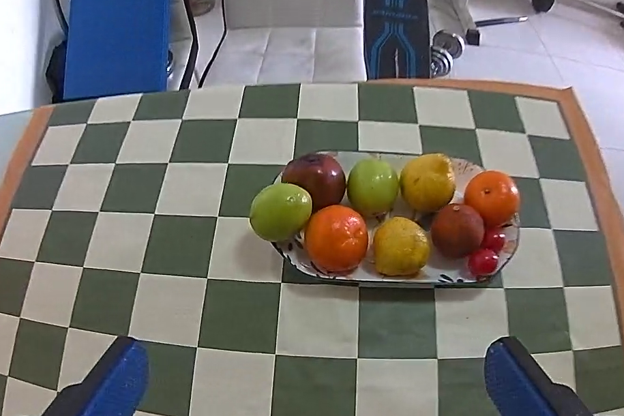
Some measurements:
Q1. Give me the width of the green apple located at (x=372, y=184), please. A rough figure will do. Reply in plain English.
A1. My estimate is 5 cm.

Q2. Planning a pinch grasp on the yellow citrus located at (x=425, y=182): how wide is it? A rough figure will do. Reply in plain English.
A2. roughly 6 cm

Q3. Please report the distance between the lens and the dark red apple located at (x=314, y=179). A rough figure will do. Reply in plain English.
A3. Approximately 41 cm.

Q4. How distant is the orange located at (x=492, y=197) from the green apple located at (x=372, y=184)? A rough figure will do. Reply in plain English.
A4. Roughly 13 cm.

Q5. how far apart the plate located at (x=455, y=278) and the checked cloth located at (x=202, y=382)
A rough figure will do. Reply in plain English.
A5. My estimate is 27 cm.

